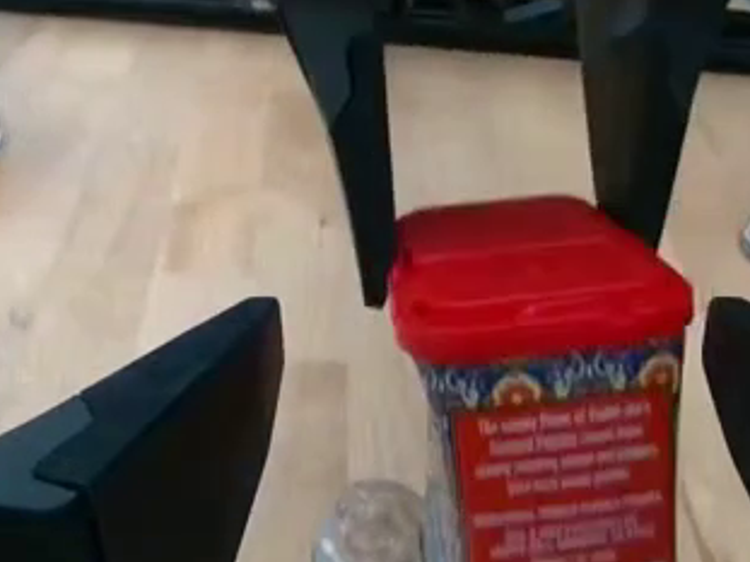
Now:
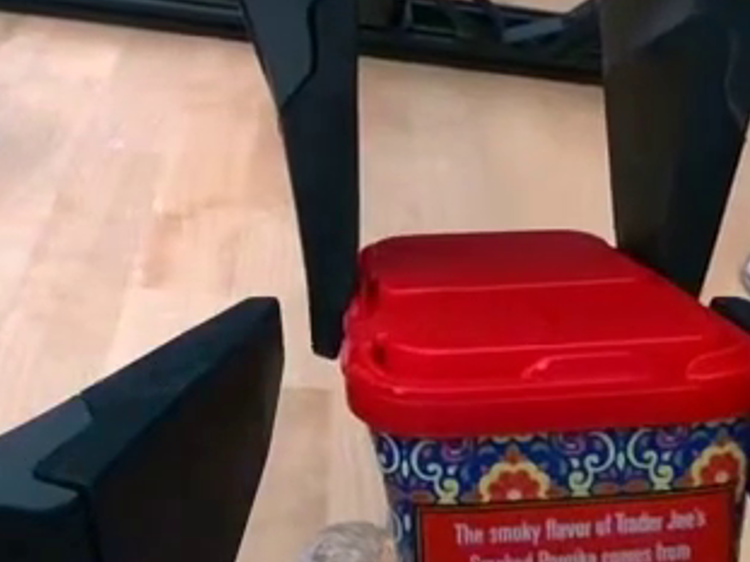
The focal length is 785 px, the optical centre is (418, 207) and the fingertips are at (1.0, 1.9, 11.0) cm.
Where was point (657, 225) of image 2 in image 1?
[623, 192]
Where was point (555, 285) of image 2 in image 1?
[545, 246]
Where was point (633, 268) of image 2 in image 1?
[606, 227]
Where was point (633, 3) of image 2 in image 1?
[598, 7]
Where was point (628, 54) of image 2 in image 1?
[597, 51]
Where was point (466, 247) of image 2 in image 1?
[478, 215]
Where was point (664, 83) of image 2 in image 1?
[620, 73]
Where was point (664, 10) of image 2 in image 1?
[619, 10]
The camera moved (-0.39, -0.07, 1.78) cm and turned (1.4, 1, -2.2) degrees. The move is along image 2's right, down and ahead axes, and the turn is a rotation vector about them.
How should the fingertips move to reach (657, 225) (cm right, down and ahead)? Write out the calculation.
In image 1: (623, 192)
Lens distortion: small
Corrected for the turn = (623, 192) rotated by (-1.4, -1, 2.2) degrees = (608, 219)
Parallax in x = 608 − 657 = -49 px
Pixels from centre = 608 − 418 = 190 px
Depth = (focal length × move right − pixels from centre × move ahead) / parallax = (785 × (-0.39) − 190 × 1.78) / (-49) = (-306.15 − 338.2) / (-49) = -644.35 / (-49) = 13.2 cm
Right of the camera = (x − centre x) × depth / focal length = (657 − 418) × 13.2 / 785 = 4.0 cm
Down from the camera = (y − centre y) × depth / focal length = (225 − 207) × 13.2 / 785 = 0.3 cm
Offset = (right, down, depth) − fingertips = (4.0, 0.3, 13.2) − (1.0, 1.9, 11.0) = (3.0, -1.6, 2.2) cm
Between the fingers? no
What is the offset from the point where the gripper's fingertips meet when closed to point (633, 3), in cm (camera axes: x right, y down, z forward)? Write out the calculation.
In image 1: (598, 7)
Lens distortion: small
Corrected for the turn = (598, 7) rotated by (-1.4, -1, 2.2) degrees = (590, 35)
Parallax in x = 590 − 633 = -43 px
Pixels from centre = 590 − 418 = 172 px
Depth = (focal length × move right − pixels from centre × move ahead) / parallax = (785 × (-0.39) − 172 × 1.78) / (-43) = (-306.15 − 306.16) / (-43) = -612.31 / (-43) = 14.2 cm
Right of the camera = (x − centre x) × depth / focal length = (633 − 418) × 14.2 / 785 = 3.9 cm
Down from the camera = (y − centre y) × depth / focal length = (3 − 207) × 14.2 / 785 = -3.7 cm
Offset = (right, down, depth) − fingertips = (3.9, -3.7, 14.2) − (1.0, 1.9, 11.0) = (2.9, -5.6, 3.2) cm
Between the fingers? no
